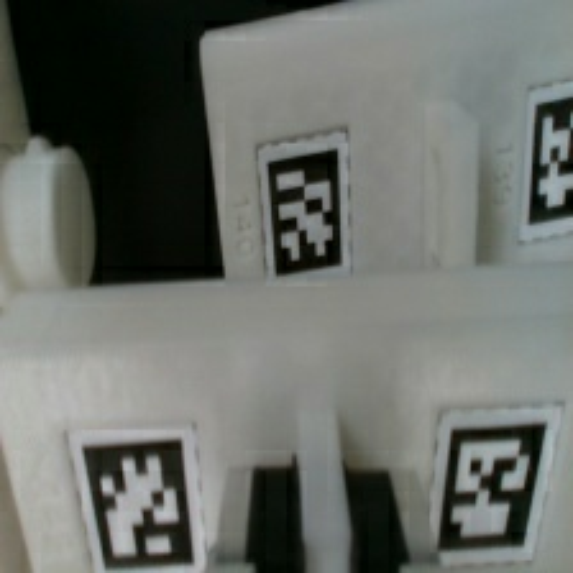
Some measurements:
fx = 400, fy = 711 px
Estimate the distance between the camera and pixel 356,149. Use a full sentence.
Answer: The z-distance from the camera to pixel 356,149 is 0.113m.
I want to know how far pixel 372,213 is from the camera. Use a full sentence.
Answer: Measured from the camera, pixel 372,213 is 0.116m away.
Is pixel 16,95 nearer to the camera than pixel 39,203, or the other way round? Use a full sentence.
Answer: When pixel 39,203 and pixel 16,95 are compared by distance to the camera, the closer is pixel 39,203.
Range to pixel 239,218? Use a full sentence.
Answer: Pixel 239,218 sits 0.116m from the camera.
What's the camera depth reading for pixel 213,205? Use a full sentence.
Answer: The distance from the camera to pixel 213,205 is 0.127m.
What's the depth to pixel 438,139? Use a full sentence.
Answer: Judging by eye, pixel 438,139 is 0.104m from the camera.
